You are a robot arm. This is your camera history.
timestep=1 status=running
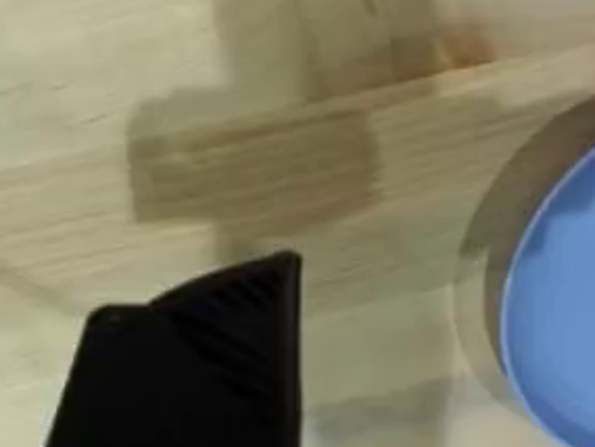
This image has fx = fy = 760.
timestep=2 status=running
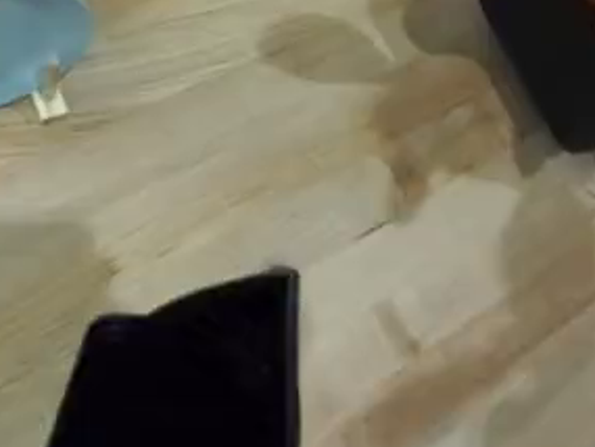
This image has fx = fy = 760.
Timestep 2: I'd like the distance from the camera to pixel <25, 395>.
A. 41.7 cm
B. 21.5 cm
A
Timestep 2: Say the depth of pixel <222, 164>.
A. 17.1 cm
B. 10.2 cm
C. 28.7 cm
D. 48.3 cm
D
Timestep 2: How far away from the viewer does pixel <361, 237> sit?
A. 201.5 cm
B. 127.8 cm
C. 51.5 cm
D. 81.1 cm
C
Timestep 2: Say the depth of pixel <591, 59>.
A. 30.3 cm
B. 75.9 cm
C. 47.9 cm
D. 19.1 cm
C
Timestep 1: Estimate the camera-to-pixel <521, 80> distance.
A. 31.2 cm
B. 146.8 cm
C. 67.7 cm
A
